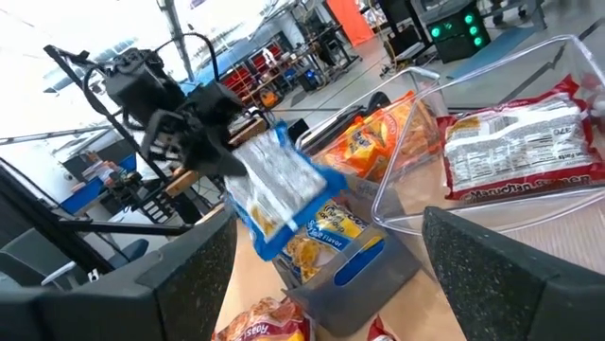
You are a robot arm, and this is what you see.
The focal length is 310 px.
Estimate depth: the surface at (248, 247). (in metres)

Around 0.60 m.

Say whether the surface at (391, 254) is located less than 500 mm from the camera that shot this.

Yes.

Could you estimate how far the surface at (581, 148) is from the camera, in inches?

Around 10 in.

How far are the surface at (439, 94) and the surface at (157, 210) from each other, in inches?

Around 129 in.

